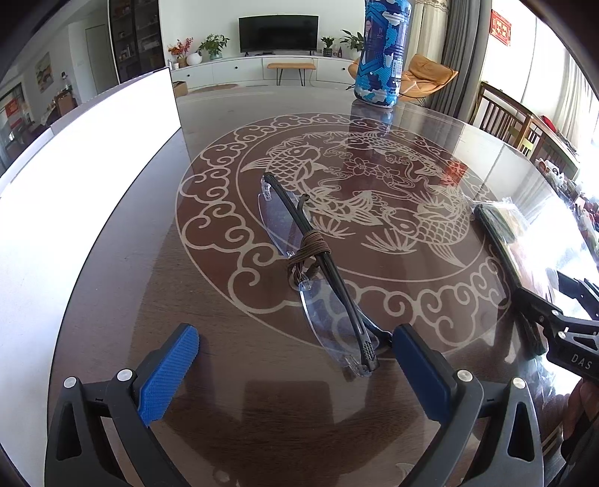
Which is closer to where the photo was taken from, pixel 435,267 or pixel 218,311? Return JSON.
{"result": "pixel 218,311"}
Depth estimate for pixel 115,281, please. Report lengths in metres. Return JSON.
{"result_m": 0.13}
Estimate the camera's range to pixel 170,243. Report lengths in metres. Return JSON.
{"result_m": 0.15}
